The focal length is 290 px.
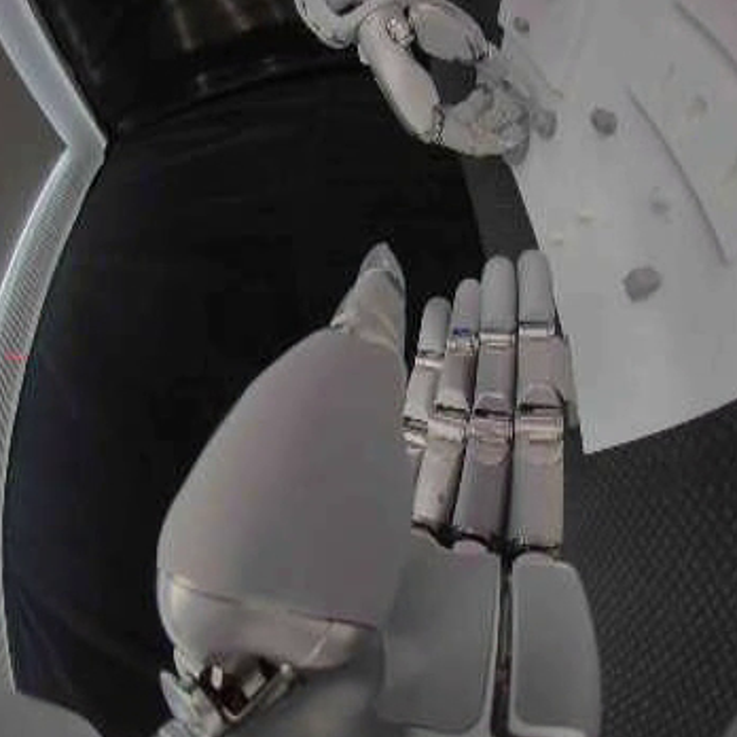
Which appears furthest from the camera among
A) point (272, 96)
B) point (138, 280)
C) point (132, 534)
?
point (272, 96)

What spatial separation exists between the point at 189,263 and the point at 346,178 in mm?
536

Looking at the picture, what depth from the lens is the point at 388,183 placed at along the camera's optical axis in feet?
2.682

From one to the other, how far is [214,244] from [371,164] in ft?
1.777

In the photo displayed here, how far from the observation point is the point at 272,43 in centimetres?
92.1

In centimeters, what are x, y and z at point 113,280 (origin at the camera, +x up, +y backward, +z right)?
(24.5, -74.4, -89.8)

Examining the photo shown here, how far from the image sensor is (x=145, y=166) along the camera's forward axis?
0.911 meters

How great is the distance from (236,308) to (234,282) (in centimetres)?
7.0

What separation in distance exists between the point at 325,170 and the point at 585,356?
876 millimetres

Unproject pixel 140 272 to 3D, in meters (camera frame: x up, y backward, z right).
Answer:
(0.257, -0.753, -0.761)

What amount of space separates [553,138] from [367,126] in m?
0.909

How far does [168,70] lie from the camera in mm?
836

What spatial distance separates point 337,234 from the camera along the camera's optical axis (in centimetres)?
76.1

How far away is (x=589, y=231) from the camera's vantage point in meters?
0.184

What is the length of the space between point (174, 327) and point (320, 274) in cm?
43.9

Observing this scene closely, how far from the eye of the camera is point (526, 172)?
0.862ft

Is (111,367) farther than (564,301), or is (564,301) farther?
(111,367)

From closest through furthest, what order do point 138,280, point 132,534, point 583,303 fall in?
point 583,303 < point 132,534 < point 138,280

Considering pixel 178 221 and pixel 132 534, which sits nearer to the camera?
pixel 132 534

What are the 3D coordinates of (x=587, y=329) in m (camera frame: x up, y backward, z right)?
(0.025, -0.203, 0.186)

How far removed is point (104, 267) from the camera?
2.491 feet

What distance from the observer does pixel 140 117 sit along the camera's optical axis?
0.943 meters
